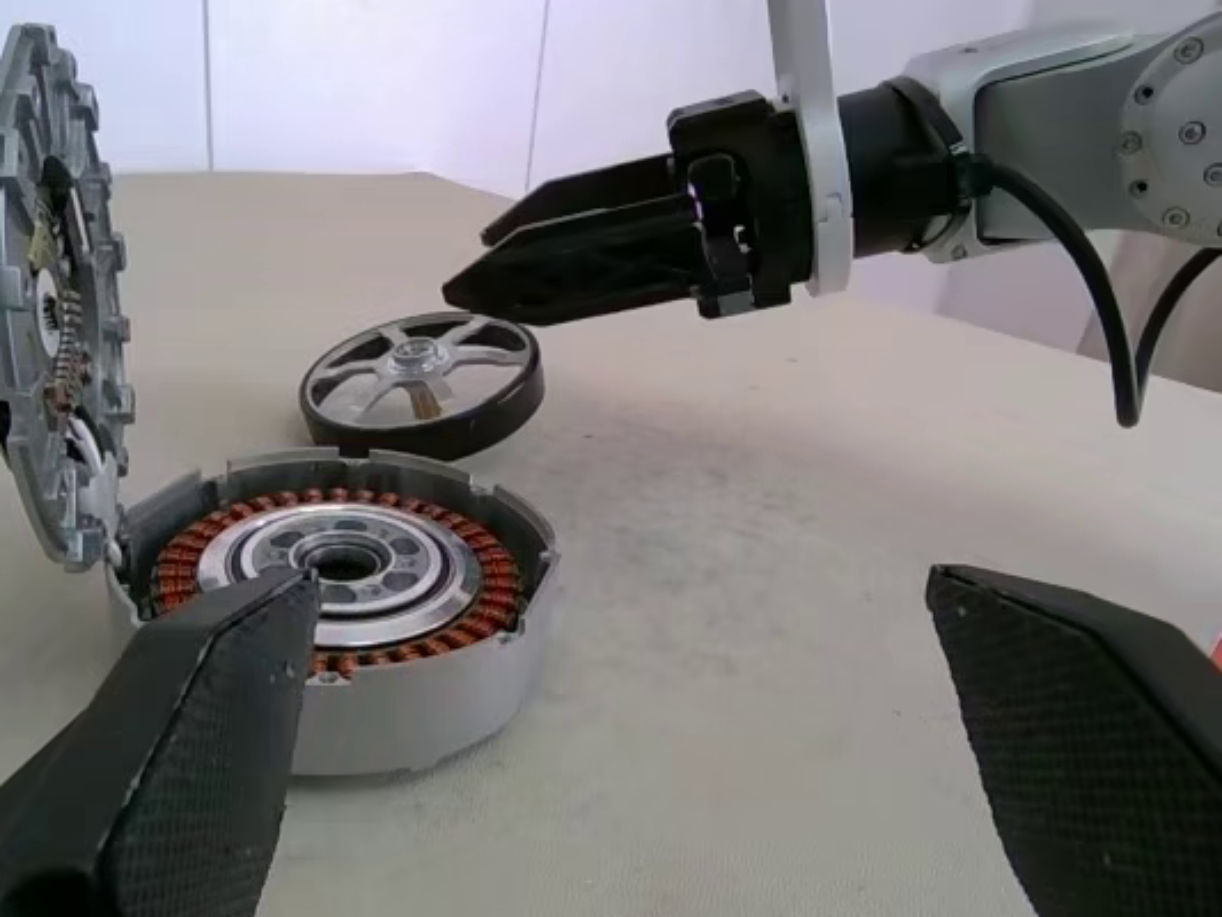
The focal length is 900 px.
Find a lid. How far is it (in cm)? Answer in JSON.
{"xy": [53, 443], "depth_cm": 13.5}
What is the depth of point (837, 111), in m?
0.233
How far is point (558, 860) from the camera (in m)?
0.170
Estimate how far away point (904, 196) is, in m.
0.246
